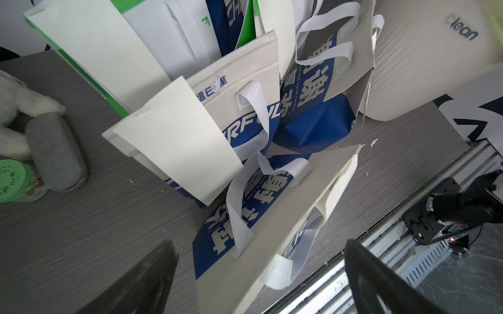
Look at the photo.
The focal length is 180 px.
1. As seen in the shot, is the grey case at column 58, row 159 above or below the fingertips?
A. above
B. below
A
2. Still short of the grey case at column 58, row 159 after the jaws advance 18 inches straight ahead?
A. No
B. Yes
A
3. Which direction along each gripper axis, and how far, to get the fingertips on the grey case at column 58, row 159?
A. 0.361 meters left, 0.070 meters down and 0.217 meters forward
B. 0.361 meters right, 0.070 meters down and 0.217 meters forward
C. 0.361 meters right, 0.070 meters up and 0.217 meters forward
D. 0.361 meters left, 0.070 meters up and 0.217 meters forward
A
